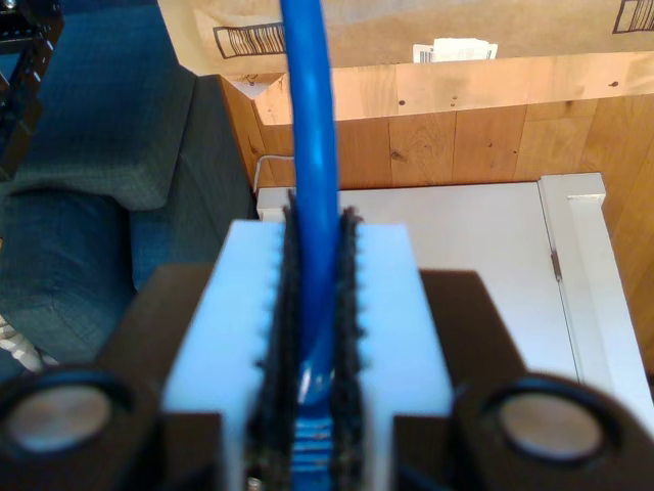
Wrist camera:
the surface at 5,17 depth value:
2.0 ft
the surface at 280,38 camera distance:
1.9 ft
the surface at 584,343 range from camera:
5.9 ft
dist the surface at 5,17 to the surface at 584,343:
5.4 ft
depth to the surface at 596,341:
5.9 ft
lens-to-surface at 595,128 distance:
6.2 ft
